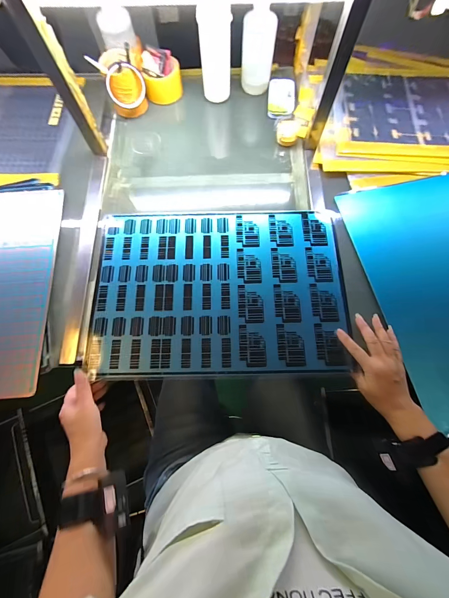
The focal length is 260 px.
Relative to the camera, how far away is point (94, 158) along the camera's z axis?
630 mm

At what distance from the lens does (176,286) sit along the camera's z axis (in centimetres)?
53.8

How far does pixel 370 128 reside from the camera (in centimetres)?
63.1

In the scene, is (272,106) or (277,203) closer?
(277,203)

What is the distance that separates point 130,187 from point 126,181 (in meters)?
0.019

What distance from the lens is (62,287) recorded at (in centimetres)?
53.5

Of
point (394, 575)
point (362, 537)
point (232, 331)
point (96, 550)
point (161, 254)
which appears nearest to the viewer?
point (394, 575)

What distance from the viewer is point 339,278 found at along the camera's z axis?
0.535m

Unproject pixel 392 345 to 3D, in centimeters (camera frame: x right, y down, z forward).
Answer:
(30.7, 8.4, 48.0)

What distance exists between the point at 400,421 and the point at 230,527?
0.349 metres

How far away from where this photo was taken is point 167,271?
0.549 metres

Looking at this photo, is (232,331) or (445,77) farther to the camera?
(445,77)

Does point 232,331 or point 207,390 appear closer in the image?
point 232,331

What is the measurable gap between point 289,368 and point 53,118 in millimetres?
834

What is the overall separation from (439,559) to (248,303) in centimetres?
39.4

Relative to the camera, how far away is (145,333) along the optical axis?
0.509m

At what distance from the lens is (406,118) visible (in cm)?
62.7

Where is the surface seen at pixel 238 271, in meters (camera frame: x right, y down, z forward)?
(0.030, -0.058, 0.547)

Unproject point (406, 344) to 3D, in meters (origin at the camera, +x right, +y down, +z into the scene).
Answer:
(0.721, 0.180, 1.046)

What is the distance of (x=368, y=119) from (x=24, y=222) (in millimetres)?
830

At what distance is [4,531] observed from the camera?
924 mm

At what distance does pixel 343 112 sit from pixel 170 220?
0.503 m

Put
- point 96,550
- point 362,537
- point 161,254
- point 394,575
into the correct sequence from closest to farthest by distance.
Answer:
point 394,575 → point 362,537 → point 96,550 → point 161,254
